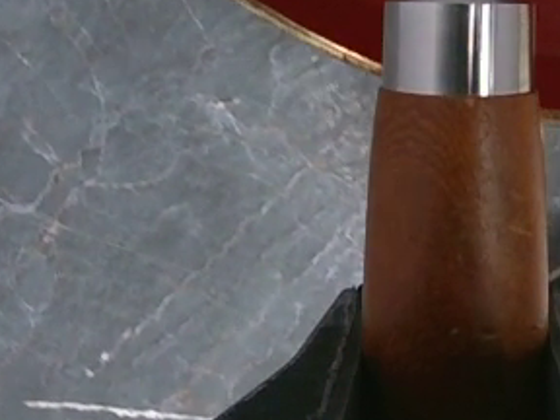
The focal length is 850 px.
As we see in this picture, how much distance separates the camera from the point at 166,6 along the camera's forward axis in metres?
0.21

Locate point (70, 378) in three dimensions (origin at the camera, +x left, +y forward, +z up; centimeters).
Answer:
(5.4, 24.7, -4.6)

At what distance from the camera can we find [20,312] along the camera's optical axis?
24.3 cm

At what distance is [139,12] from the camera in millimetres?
207

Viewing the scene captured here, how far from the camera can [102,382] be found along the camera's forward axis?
24.6 cm

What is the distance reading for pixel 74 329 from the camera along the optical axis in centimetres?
24.1

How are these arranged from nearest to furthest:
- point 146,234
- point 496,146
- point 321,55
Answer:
1. point 496,146
2. point 321,55
3. point 146,234

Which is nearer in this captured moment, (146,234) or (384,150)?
(384,150)

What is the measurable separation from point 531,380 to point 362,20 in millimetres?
99

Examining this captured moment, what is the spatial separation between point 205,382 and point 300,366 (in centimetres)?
13.5

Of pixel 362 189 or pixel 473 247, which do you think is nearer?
pixel 473 247

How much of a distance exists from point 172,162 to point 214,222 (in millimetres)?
18

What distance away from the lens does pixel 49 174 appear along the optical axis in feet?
0.74

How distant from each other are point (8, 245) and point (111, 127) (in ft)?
0.14

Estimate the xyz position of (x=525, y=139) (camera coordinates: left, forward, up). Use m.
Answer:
(-0.030, 0.101, 0.009)

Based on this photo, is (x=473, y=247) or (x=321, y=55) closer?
(x=473, y=247)

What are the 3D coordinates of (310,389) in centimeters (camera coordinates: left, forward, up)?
(-0.4, 10.0, -2.1)

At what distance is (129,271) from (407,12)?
148 millimetres

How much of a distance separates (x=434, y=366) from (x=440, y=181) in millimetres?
23

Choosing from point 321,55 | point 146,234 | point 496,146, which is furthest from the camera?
point 146,234

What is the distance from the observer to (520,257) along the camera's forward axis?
0.10 metres

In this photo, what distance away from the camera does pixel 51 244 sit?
23.4 cm

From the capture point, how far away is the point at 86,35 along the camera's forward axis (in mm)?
212
